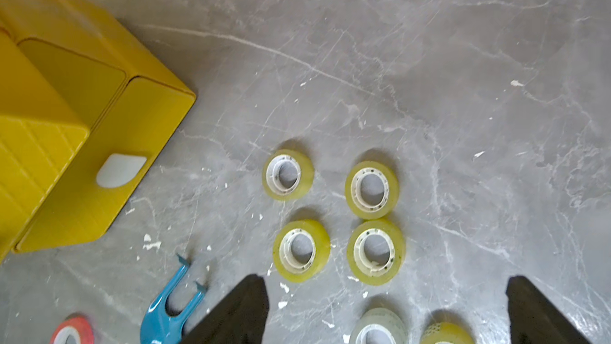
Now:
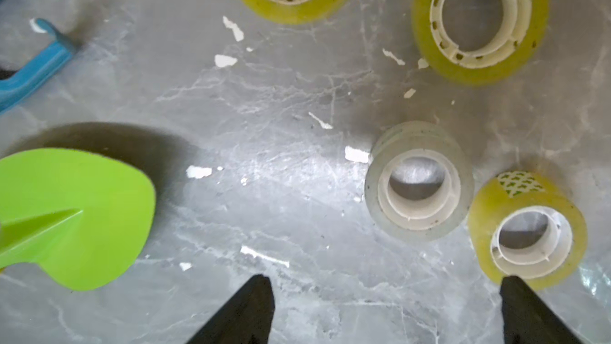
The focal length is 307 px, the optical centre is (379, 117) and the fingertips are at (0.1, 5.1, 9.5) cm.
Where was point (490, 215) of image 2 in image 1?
out of view
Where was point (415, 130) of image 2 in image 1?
[372, 315]
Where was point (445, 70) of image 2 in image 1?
[368, 280]
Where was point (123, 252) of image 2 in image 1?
out of view
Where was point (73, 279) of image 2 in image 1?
out of view
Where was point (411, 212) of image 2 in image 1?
out of view
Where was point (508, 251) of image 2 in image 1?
out of view
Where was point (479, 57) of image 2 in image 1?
[383, 269]
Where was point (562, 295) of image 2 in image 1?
out of view
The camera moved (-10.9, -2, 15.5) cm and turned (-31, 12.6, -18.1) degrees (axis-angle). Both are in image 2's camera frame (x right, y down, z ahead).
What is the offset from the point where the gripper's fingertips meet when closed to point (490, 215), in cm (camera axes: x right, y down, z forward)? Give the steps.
Same point in image 1: out of view, so can't triangulate
Estimated depth: about 13.5 cm
Right of the camera: about 4.8 cm
Down from the camera: about 4.0 cm
From the fingertips = (right, down, depth) - fingertips = (4.8, 4.0, 13.5) - (0.1, 5.1, 9.5) = (4.7, -1.1, 4.0) cm
Is that point where the fingertips would close? no
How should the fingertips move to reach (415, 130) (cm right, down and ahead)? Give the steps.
Same point in image 1: (372, 315)
Lens distortion: small
Corrected for the turn = (372, 315) rotated by (31, -12.6, 18.1) degrees = (279, 112)
Shift in x = 279 - 415 = -136 px
Pixels from centre = 279 - 379 = -100 px
Depth = (focal length * move right - pixels from centre * move ahead) / shift = (307 * (-10.9) - (-100) * 15.5) / (-136) = (-3346.3 - (-1550)) / (-136) = -1796.3 / (-136) = 13.2 cm
Right of the camera = (x - centre x) * depth / focal length = (415 - 379) * 13.2 / 307 = 1.5 cm
Down from the camera = (y - centre y) * depth / focal length = (130 - 117) * 13.2 / 307 = 0.6 cm
From the fingertips = (right, down, depth) - fingertips = (1.5, 0.6, 13.2) - (0.1, 5.1, 9.5) = (1.4, -4.5, 3.7) cm
Is that point where the fingertips would close? no
